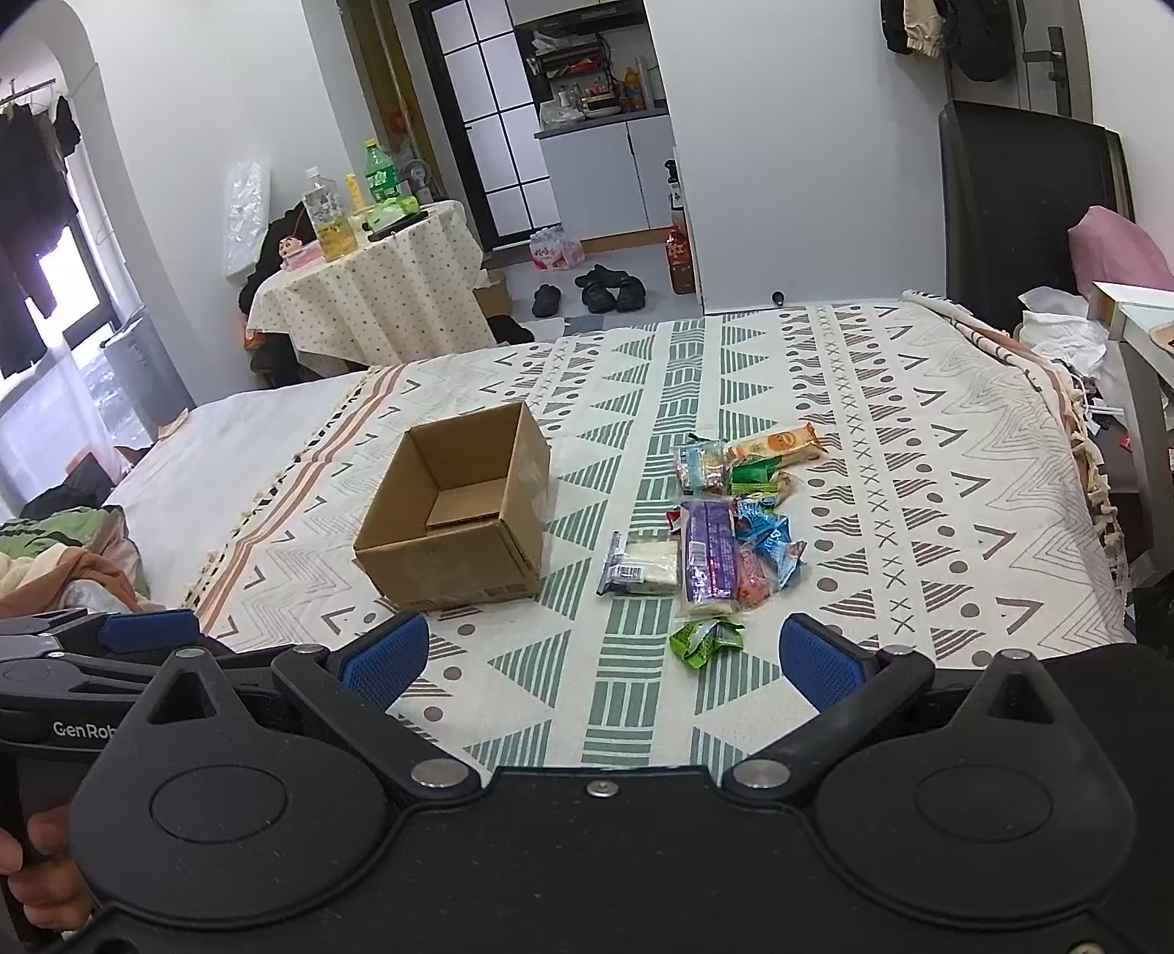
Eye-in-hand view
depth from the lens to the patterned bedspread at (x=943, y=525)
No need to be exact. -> 44 centimetres.
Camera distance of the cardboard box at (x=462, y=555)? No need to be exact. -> 46 centimetres.
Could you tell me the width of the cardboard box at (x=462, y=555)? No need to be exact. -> 18 centimetres.
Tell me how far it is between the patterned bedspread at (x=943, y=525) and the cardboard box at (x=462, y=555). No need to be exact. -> 44 centimetres.
